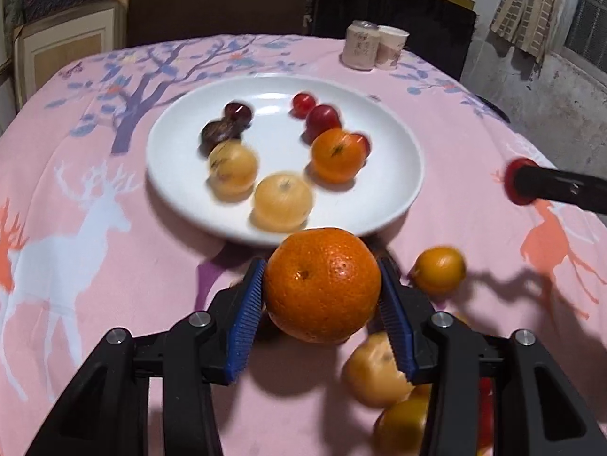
**Question:** Would you mind estimating how wide the large orange at pixel column 322, row 279 is? Roughly is fine.
**Answer:** 4 centimetres

**Question:** How far away from the viewer does the large orange at pixel column 322, row 279 sit? Roughly is fine.
**Answer:** 10 centimetres

**Question:** Measure the straight-line distance from the white plate at pixel column 388, row 183 to the large orange at pixel column 322, row 279. Roughly is fine.
**Answer:** 18 centimetres

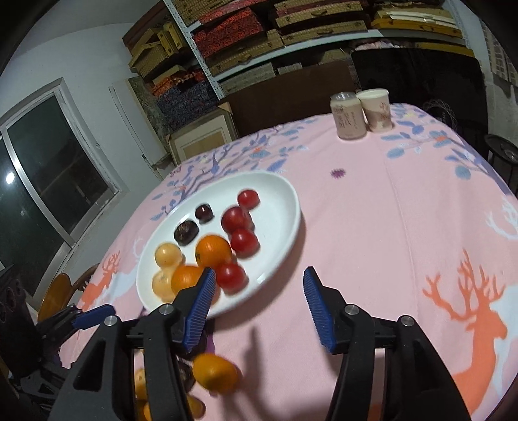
**Question:** Would you mind estimating how wide the small red tomato at pixel column 249, row 198 is? Roughly is fine.
**Answer:** 3 centimetres

**Question:** How far away from the viewer does the small red tomato at pixel column 249, row 198 sit? Roughly is fine.
**Answer:** 29 centimetres

**Question:** Measure the straight-line distance from the paper cup at pixel column 375, row 100 to the small red tomato at pixel column 249, row 198. Roughly is fine.
**Answer:** 31 centimetres

